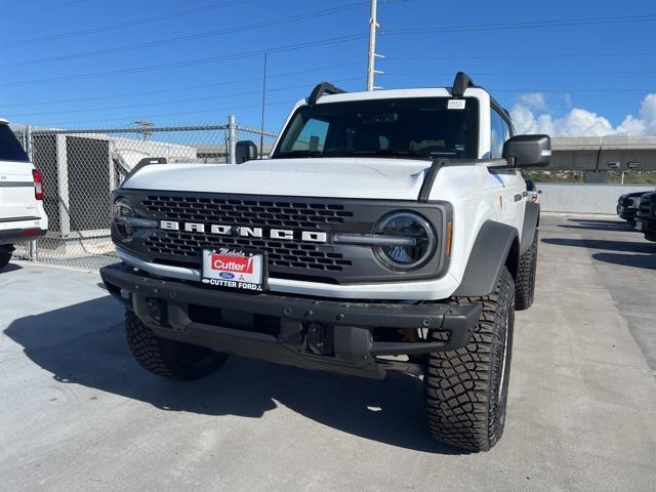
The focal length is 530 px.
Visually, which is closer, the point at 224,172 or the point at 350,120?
the point at 224,172

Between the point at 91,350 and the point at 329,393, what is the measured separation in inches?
78.5

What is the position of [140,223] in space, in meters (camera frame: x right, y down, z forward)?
(-0.99, -0.12, 2.82)

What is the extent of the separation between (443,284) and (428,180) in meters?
0.44

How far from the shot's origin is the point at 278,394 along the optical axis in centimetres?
349

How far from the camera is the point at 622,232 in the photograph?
17.8 meters

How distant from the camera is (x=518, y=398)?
3508 millimetres

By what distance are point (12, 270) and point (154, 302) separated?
5632 mm

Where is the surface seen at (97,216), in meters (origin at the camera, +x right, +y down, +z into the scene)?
(-3.89, -0.49, 9.00)

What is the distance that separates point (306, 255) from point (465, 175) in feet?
2.96

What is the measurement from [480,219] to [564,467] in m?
1.31

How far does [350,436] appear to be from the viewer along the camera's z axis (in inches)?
117

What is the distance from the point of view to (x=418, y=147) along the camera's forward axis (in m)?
3.54

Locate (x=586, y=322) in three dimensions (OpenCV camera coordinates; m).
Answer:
(2.62, 0.77, 5.39)

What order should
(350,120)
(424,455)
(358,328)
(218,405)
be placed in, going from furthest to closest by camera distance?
(350,120), (218,405), (424,455), (358,328)

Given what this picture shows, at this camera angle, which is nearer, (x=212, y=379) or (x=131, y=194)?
(x=131, y=194)

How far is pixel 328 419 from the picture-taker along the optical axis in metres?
3.16

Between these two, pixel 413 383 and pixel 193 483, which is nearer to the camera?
pixel 193 483

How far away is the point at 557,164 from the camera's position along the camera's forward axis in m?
37.0

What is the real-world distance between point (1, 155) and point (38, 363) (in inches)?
136

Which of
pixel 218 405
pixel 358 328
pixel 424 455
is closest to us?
pixel 358 328

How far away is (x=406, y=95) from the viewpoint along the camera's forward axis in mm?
3842

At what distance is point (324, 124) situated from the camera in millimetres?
4086
